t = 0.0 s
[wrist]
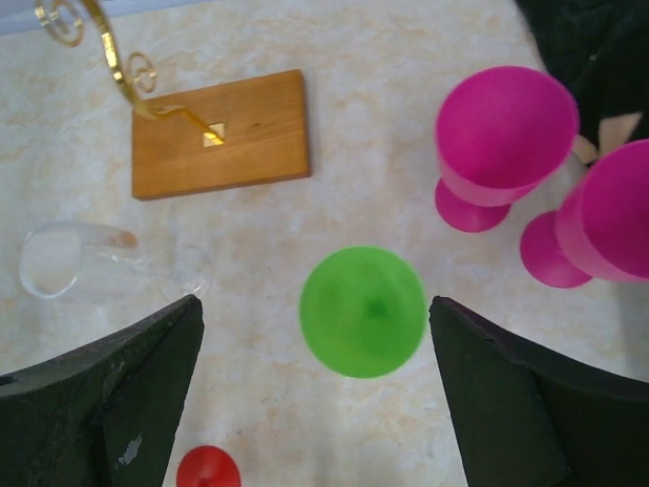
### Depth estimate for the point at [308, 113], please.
About 466 millimeters

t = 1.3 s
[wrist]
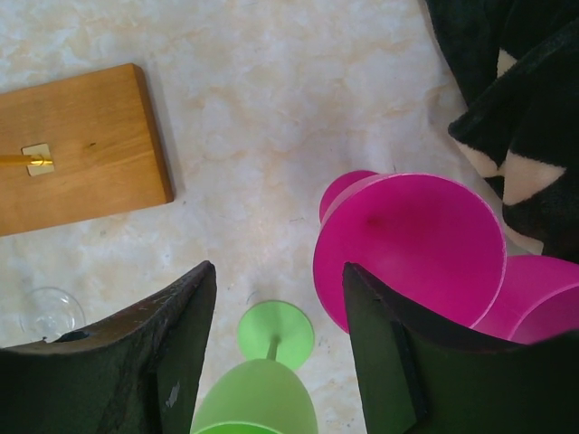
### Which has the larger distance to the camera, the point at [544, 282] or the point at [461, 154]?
The point at [461, 154]

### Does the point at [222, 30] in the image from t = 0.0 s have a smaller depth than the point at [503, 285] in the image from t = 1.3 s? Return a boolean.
False

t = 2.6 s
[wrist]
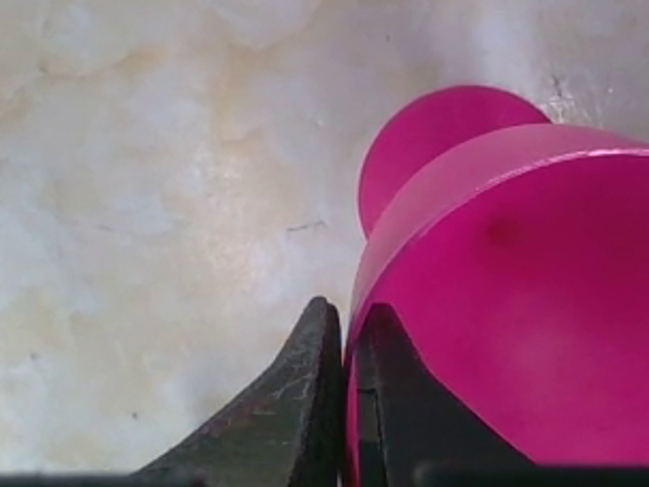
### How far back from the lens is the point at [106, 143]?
About 283 millimeters

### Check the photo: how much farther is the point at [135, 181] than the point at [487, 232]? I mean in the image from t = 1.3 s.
About 148 millimeters

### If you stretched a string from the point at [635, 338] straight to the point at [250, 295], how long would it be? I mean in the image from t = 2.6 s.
About 149 millimeters

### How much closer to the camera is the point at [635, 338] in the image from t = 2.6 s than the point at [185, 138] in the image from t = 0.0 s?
294 millimeters

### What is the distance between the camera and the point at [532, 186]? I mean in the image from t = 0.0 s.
About 248 millimeters

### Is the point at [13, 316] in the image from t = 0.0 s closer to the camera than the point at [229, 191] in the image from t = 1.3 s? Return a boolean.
False

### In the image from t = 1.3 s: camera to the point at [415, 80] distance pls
About 298 millimeters

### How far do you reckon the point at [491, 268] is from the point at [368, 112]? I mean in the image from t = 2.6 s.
About 99 millimeters

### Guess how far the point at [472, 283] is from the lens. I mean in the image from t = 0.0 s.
About 402 millimeters

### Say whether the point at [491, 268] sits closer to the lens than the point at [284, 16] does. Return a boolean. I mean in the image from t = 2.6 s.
True

